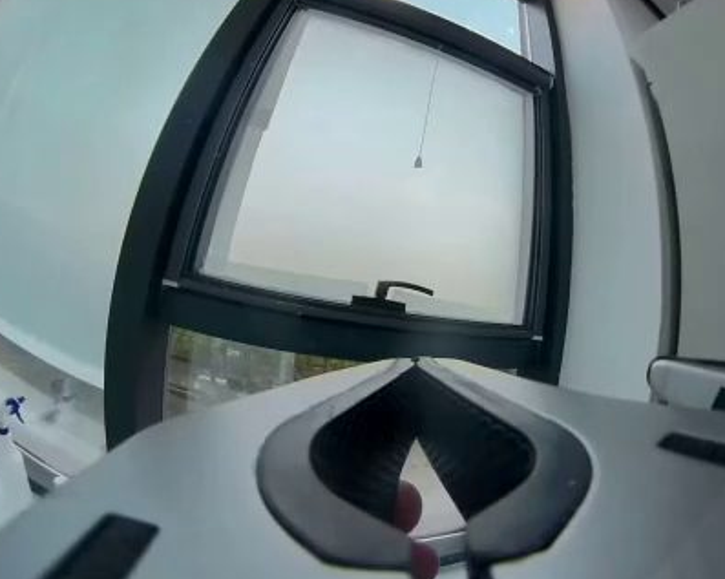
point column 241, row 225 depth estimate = 571 mm
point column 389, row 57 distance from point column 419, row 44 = 104 mm
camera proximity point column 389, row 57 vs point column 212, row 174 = point column 212, row 174
